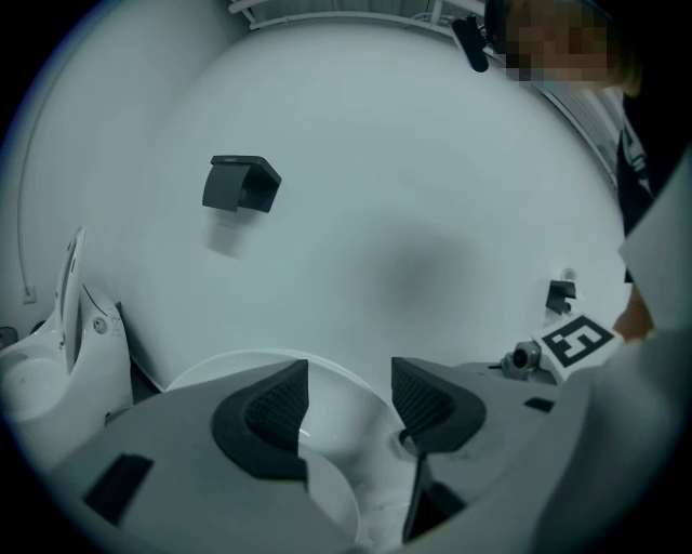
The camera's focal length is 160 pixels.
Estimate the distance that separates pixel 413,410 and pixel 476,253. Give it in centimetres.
~47.5 cm

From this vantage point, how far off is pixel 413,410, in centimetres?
~6.8 cm

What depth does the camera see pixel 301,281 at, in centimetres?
~40.6 cm

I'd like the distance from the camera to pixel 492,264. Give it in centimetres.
~38.6 cm

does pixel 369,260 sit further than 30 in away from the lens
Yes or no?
no

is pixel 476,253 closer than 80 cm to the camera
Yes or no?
yes

